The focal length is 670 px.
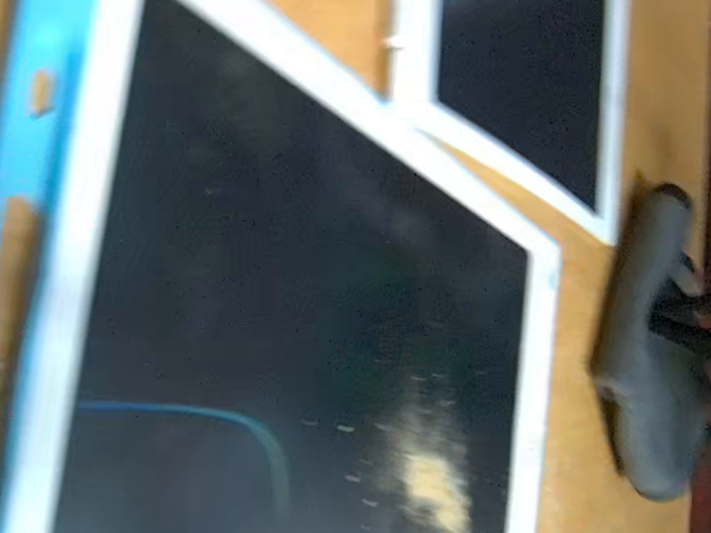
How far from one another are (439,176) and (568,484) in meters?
0.208

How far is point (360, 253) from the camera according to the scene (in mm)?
211

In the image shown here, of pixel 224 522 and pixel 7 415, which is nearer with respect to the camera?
pixel 7 415

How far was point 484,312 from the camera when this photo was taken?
286mm

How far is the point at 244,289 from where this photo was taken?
0.547 ft

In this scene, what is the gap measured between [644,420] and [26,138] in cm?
40.2

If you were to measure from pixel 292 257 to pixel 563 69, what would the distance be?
227mm

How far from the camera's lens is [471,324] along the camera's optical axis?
277 millimetres

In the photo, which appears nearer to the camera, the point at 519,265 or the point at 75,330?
the point at 75,330

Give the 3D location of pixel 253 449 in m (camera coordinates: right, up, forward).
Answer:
(-0.027, -0.045, 0.169)

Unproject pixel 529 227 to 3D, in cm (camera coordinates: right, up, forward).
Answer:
(7.3, 1.5, 32.4)

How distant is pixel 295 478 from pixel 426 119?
4.90 inches

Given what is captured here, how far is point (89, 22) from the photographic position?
128 mm

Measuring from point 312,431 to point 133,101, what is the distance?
0.327 ft

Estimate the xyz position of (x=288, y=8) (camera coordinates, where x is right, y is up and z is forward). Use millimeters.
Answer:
(-19, 65, 184)

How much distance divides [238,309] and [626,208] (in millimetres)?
359

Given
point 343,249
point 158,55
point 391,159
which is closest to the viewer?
point 158,55

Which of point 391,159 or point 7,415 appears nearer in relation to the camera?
point 7,415

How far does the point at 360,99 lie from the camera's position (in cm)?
21.1

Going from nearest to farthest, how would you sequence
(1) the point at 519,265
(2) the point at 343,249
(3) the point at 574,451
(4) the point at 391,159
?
(2) the point at 343,249
(4) the point at 391,159
(1) the point at 519,265
(3) the point at 574,451

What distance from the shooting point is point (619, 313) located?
42.9 cm

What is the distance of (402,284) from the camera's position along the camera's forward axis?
0.231 meters

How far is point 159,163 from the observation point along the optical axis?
14.3 cm
